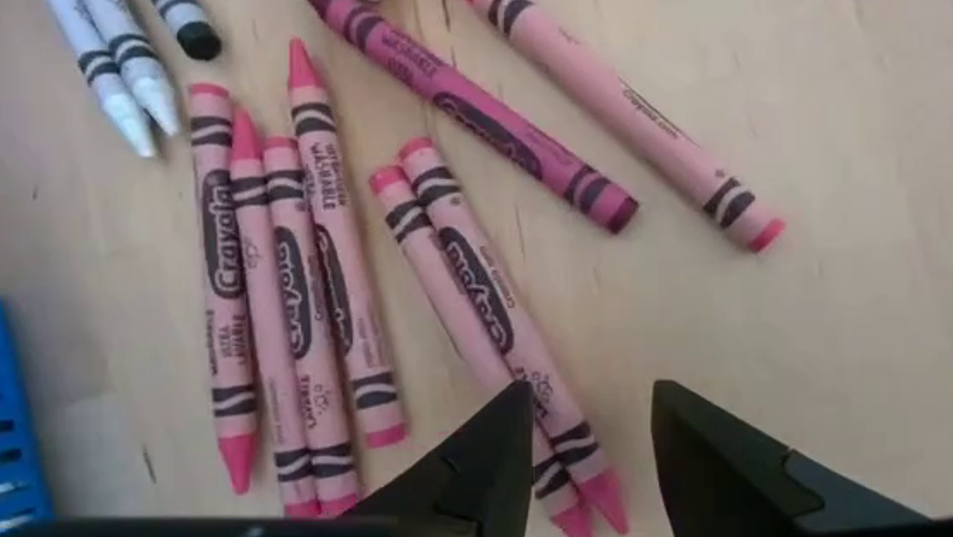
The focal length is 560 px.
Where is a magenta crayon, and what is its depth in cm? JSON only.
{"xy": [210, 100], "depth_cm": 12.3}
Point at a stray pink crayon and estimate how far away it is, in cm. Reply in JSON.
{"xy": [585, 76], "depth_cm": 11.5}
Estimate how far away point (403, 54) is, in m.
0.119
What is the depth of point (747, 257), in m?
0.114
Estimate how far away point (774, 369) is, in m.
0.113
